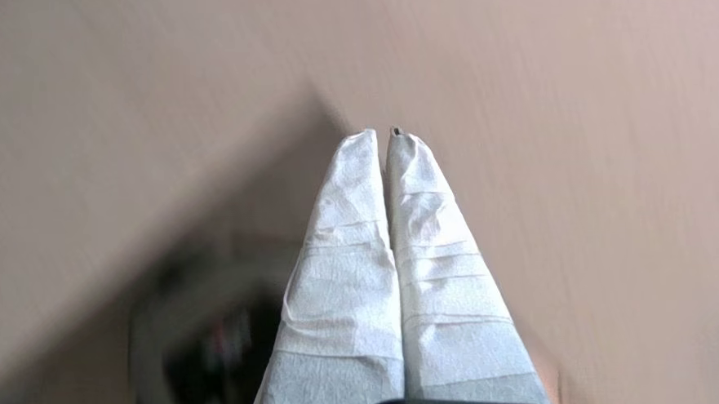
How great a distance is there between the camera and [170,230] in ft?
1.26

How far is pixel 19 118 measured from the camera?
36.9cm

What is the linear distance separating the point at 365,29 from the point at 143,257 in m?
0.23

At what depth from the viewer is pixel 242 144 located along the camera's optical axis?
37.6cm

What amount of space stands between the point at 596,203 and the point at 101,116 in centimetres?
36.6

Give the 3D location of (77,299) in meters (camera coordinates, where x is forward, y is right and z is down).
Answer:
(0.389, -0.214, 0.074)

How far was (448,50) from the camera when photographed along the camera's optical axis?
37.2 cm

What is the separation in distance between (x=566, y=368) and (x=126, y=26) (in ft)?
1.35

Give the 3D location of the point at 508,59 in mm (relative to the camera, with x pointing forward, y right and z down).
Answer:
(374, 105, -102)

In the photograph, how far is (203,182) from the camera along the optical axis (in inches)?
14.92

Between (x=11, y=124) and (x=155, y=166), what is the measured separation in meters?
0.11

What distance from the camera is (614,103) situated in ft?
1.25

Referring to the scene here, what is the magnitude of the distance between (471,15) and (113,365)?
1.229 ft

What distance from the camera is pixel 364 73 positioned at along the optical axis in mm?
371

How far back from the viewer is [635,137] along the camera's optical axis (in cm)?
38.5

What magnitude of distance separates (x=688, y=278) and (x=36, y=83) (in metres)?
0.50

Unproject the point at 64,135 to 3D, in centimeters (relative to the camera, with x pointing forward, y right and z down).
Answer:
(37.2, -21.7, -4.9)

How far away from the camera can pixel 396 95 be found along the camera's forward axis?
37.5 cm
